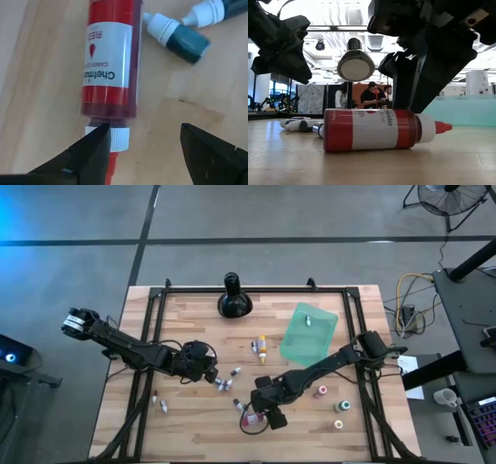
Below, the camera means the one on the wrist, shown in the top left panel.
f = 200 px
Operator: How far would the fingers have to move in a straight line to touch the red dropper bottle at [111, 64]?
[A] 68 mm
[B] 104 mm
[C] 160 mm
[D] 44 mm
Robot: [D] 44 mm
